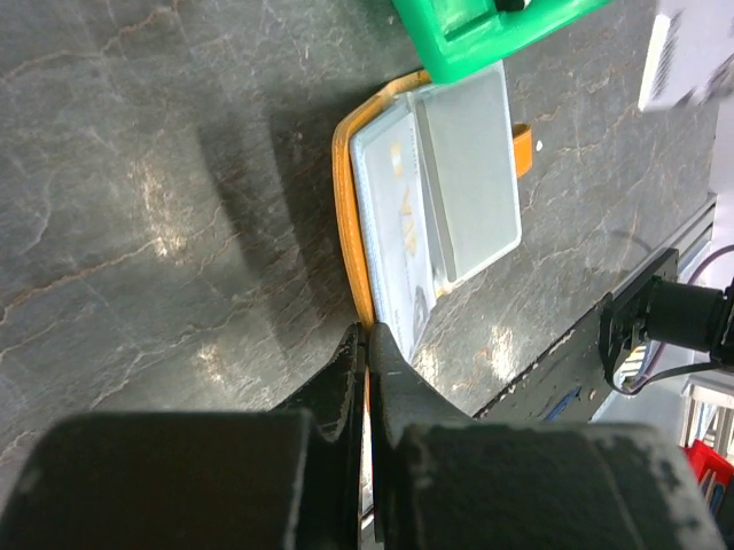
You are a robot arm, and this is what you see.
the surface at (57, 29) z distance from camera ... 108 mm
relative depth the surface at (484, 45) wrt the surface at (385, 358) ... 40 mm
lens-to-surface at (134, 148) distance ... 124 mm
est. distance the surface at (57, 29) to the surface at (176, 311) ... 79 mm
